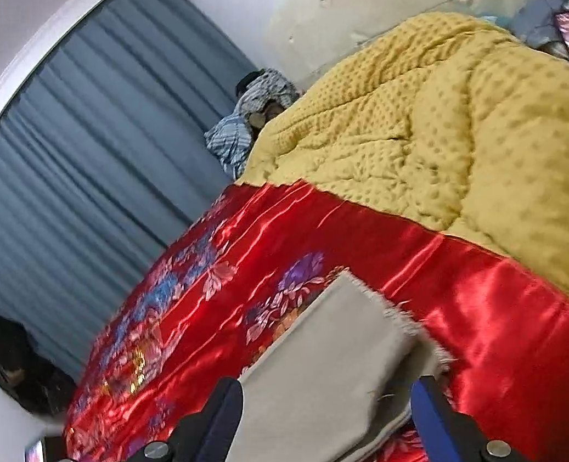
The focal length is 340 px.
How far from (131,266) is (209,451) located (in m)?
2.72

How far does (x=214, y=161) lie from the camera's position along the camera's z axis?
2.44 metres

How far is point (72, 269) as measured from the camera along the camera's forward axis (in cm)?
238.1

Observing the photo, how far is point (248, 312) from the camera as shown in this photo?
0.47m

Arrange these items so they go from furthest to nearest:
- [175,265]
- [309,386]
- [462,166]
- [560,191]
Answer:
[175,265] → [462,166] → [309,386] → [560,191]

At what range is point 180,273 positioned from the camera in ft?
3.56

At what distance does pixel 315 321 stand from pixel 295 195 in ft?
1.38

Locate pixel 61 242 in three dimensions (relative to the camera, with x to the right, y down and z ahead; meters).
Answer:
(-1.808, 0.002, 2.328)

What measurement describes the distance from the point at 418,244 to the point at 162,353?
57.2cm

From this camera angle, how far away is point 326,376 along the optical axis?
243 millimetres

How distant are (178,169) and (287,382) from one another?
7.720ft

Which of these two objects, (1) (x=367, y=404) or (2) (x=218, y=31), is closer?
(1) (x=367, y=404)

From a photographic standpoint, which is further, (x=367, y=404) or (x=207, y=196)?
(x=207, y=196)

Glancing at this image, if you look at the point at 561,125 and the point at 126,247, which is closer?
the point at 561,125

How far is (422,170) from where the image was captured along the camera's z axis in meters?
0.38

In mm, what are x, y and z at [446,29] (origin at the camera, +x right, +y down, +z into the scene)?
(247, -349, 444)

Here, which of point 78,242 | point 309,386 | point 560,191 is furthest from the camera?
point 78,242

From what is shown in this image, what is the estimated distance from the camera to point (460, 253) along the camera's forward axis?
227 mm

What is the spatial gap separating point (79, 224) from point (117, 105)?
0.94 meters

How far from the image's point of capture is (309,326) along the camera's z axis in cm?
30.7

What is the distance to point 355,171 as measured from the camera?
1.949ft

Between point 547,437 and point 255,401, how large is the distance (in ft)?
0.83

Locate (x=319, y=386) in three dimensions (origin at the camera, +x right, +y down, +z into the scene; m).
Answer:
(0.026, 0.119, 0.240)
